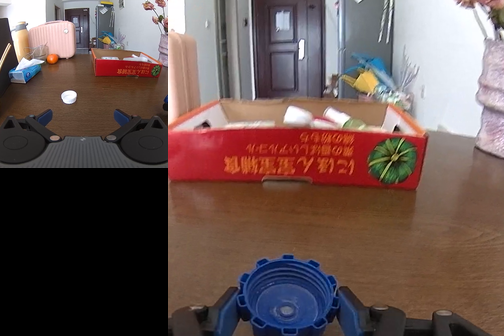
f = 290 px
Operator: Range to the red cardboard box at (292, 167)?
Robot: 1.1ft
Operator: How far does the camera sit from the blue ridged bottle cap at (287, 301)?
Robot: 0.4ft
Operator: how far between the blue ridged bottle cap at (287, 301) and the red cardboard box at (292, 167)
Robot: 0.7ft
